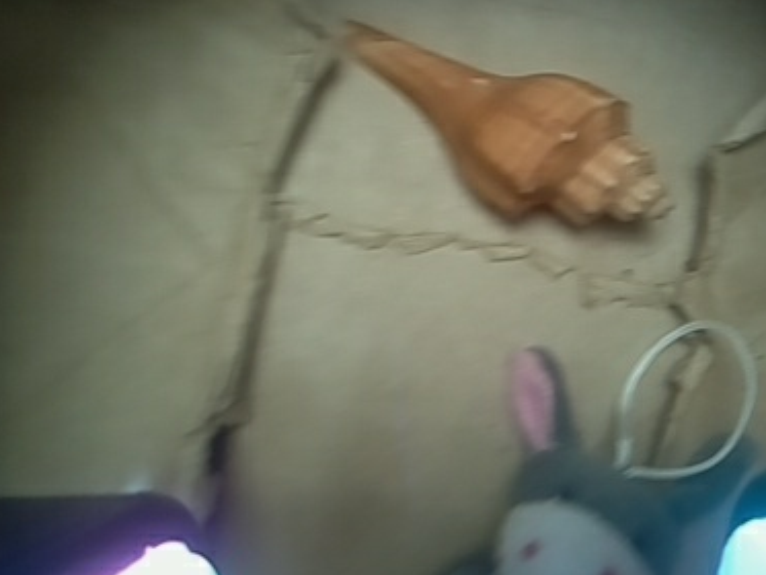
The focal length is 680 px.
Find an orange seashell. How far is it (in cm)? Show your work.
Location: (534, 142)
Opposite edges: (487, 204), (518, 77)
Size in pixels = sqrt((518 - 487)^2 + (204 - 77)^2) = 131 px
True size: about 2.8 cm
Distance = focal length * true size / size in pixels = 680 * 2.8 / 131 = 14.5 cm
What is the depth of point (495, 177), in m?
0.147
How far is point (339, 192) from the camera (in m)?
0.163
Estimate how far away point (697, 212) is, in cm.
16.2
